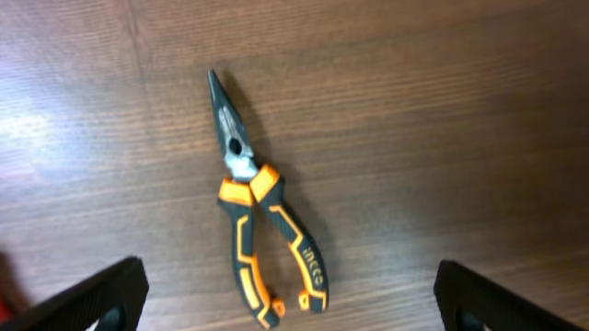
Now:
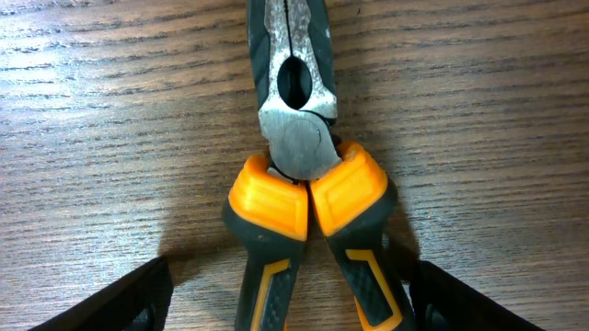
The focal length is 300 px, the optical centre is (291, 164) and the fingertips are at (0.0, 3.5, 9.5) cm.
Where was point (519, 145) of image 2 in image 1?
[344, 167]
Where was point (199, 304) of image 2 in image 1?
[204, 253]
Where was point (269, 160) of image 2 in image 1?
[231, 175]
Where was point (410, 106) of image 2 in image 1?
[289, 152]
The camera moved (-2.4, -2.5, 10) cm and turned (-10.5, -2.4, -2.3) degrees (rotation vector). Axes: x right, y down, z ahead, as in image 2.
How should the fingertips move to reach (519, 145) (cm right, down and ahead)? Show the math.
In image 1: (344, 167)
Lens distortion: small
Without the rotation = (344, 167) rotated by (10.5, 2.4, 2.3) degrees = (359, 114)
Shift in x = 359 - 519 = -160 px
Pixels from centre = 359 - 291 = 68 px
Depth = (focal length × move right - pixels from centre × move ahead) / shift = (300 × (-2.4) - 68 × 10) / (-160) = (-720 - 680) / (-160) = -1400 / (-160) = 8.8 cm
Right of the camera = (x - centre x) × depth / focal length = (519 - 291) × 8.8 / 300 = 6.7 cm
Down from the camera = (y - centre y) × depth / focal length = (145 - 164) × 8.8 / 300 = -0.6 cm
Offset = (right, down, depth) - fingertips = (6.7, -0.6, 8.8) - (0.0, 3.5, 9.5) = (6.7, -4.1, -0.7) cm
Between the fingers? no
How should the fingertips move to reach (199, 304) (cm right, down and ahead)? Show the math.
In image 1: (204, 253)
Lens distortion: small
Without the rotation = (204, 253) rotated by (10.5, 2.4, 2.3) degrees = (218, 192)
Shift in y = 192 - 304 = -112 px
Pixels from centre = 192 - 164 = 28 px
Depth = (focal length × move down - pixels from centre × move ahead) / shift = (300 × (-2.5) - 28 × 10) / (-112) = (-750 - 280) / (-112) = -1030 / (-112) = 9.2 cm
Right of the camera = (x - centre x) × depth / focal length = (199 - 291) × 9.2 / 300 = -2.8 cm
Down from the camera = (y - centre y) × depth / focal length = (304 - 164) × 9.2 / 300 = 4.3 cm
Offset = (right, down, depth) - fingertips = (-2.8, 4.3, 9.2) - (0.0, 3.5, 9.5) = (-2.8, 0.8, -0.3) cm
Between the fingers? maybe
